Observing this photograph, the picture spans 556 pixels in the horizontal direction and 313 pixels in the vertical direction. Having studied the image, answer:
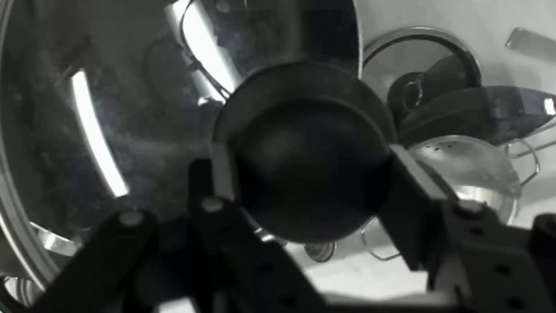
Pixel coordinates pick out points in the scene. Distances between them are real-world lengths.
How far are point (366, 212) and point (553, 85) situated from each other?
1.033 feet

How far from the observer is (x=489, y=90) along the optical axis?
404 millimetres

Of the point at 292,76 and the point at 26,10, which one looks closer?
the point at 292,76

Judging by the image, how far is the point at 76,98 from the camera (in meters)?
0.206

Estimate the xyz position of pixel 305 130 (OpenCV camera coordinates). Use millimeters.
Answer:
(8, -8, 154)

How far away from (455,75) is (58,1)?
0.300m

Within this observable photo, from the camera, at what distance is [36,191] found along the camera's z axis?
211 mm

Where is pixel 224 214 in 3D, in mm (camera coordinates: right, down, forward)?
(-13, 14, 123)

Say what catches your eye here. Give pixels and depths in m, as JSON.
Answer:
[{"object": "knob", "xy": [305, 136], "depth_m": 0.154}]

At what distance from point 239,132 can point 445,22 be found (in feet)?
0.915

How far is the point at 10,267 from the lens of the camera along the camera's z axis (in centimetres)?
34.6

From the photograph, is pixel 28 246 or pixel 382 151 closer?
pixel 382 151

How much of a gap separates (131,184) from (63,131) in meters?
0.036

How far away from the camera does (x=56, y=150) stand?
8.25 inches

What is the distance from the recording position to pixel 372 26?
38.8 cm

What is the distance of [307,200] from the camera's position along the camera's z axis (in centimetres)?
15.6

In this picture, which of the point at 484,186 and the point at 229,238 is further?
the point at 484,186

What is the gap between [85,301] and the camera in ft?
0.300
